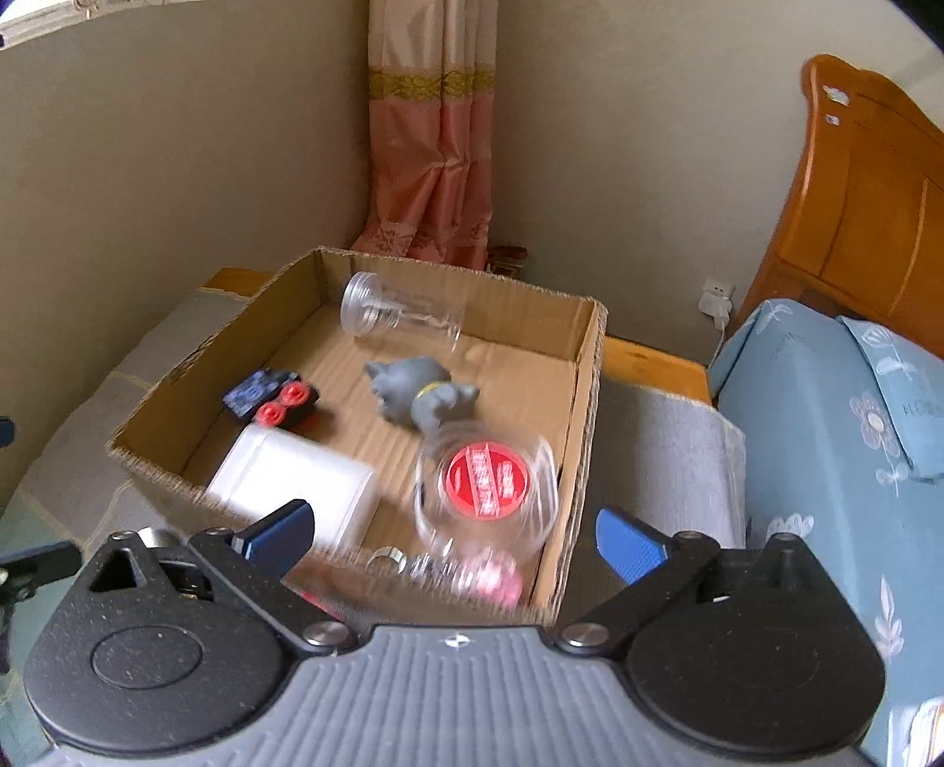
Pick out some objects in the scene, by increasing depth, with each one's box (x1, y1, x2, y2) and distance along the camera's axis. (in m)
1. black toy with red wheels: [223, 368, 319, 429], 0.265 m
2. gray cat figurine: [365, 356, 479, 435], 0.267 m
3. gray tablecloth: [558, 380, 746, 626], 0.307 m
4. clear plastic jar: [340, 272, 464, 352], 0.329 m
5. cardboard box: [109, 249, 606, 625], 0.364 m
6. pink curtain: [353, 0, 498, 269], 0.559 m
7. white power plug: [699, 290, 733, 331], 0.992 m

